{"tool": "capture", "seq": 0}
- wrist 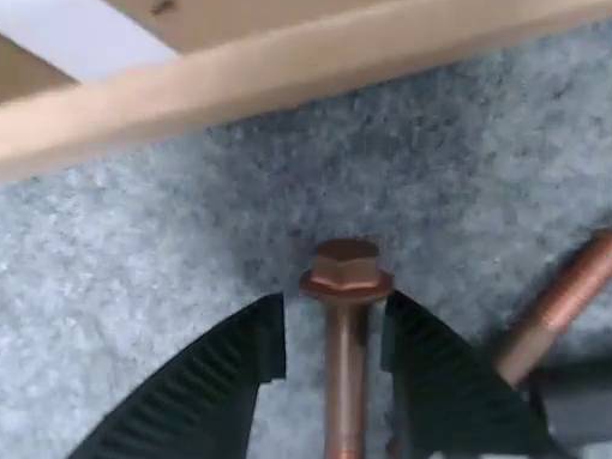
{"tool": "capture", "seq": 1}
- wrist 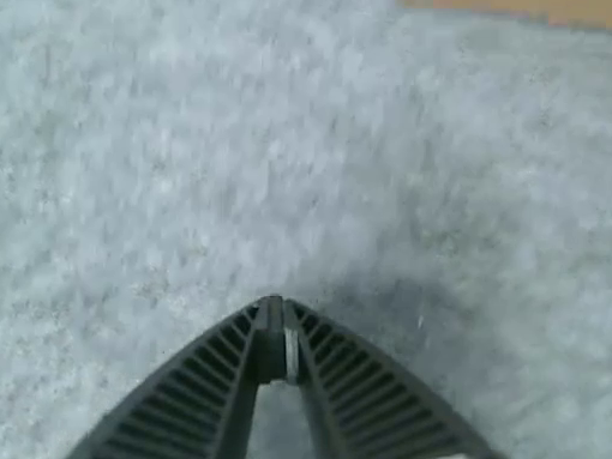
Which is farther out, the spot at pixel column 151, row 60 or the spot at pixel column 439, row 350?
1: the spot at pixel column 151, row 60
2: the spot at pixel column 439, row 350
1

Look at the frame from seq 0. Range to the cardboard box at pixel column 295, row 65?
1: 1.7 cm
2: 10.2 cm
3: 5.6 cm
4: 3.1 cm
3

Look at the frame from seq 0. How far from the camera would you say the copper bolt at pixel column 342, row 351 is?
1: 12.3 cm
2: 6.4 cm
1

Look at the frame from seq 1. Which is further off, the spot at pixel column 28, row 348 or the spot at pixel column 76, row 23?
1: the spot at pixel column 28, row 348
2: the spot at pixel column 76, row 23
2

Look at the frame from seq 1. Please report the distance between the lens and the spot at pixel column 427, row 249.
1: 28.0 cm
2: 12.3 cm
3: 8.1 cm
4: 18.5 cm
4

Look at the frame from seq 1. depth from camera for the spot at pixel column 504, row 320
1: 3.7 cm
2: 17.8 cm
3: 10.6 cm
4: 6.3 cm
2

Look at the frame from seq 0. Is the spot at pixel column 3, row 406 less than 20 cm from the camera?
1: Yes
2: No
1

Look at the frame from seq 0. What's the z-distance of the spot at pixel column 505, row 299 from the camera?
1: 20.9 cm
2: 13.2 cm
2

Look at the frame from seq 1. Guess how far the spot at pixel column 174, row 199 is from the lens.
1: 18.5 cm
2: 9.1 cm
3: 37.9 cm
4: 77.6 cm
1

